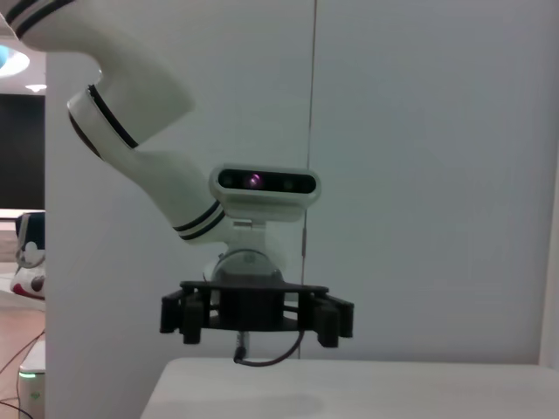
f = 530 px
Query: Is the spot at (30, 353) or the spot at (351, 95) the nearer one?
1. the spot at (30, 353)
2. the spot at (351, 95)
Result: 2
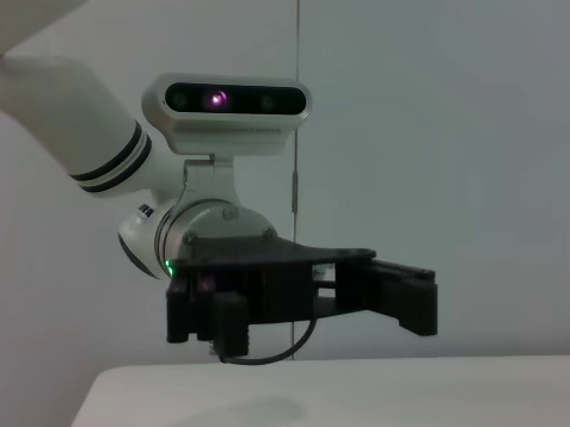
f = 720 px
Query: Is the spot at (330, 47) or the spot at (35, 66) the nearer one?
1. the spot at (330, 47)
2. the spot at (35, 66)
Result: 2
